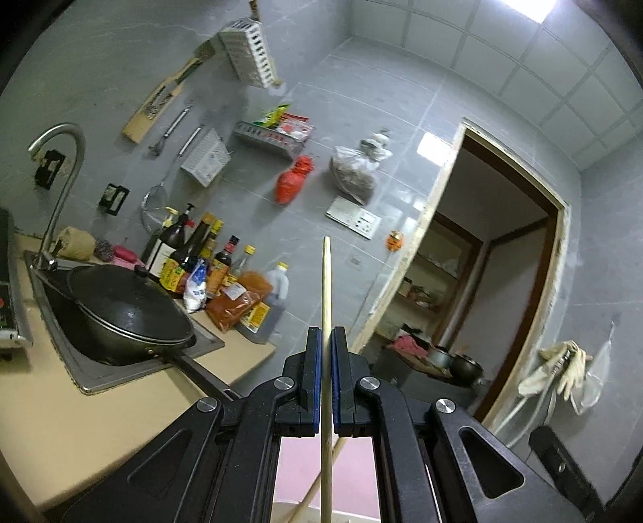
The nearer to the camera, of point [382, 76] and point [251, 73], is point [251, 73].
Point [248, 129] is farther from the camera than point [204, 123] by 142 mm.
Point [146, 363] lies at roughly 293 mm from the camera.
